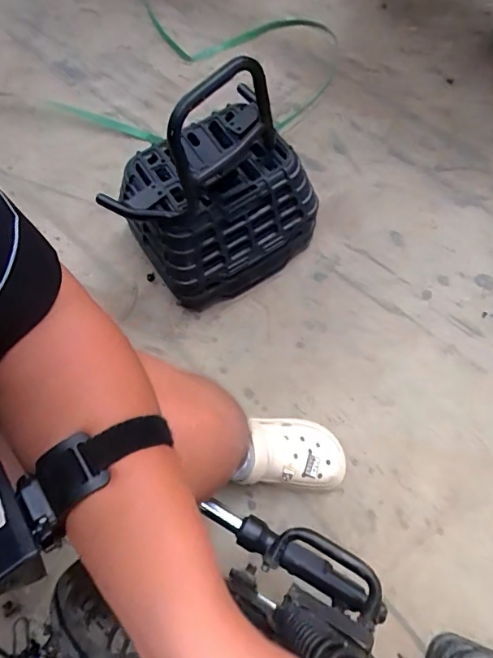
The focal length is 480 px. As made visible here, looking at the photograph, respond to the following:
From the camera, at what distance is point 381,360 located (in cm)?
90.3

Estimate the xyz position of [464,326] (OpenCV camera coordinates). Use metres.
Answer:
(0.429, -0.006, 0.943)

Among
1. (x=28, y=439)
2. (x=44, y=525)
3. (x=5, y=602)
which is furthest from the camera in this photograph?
(x=5, y=602)

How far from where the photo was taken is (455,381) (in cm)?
90.8

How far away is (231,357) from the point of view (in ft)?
3.053

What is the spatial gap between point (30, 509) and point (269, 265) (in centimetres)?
70.4

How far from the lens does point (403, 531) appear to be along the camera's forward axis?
2.706 feet

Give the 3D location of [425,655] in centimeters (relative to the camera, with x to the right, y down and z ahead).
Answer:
(28.4, 51.6, 76.0)

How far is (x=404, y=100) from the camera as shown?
1106 millimetres

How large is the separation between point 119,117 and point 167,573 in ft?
3.516

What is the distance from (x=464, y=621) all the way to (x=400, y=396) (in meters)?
0.371

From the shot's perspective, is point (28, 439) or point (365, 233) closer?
point (28, 439)

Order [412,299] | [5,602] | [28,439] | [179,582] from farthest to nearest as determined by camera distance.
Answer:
[412,299] → [5,602] → [28,439] → [179,582]

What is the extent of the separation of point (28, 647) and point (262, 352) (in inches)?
24.46

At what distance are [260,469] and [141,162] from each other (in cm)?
55.1

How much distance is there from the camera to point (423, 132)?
3.524 ft

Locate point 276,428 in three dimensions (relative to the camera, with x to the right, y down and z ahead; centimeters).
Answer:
(5.2, 17.1, 82.3)

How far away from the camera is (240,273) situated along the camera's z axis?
88.9 centimetres

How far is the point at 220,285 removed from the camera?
89.0cm

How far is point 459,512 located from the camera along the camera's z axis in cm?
82.3

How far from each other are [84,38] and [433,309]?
1018mm

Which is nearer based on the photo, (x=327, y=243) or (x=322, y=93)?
(x=327, y=243)

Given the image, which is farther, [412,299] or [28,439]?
[412,299]
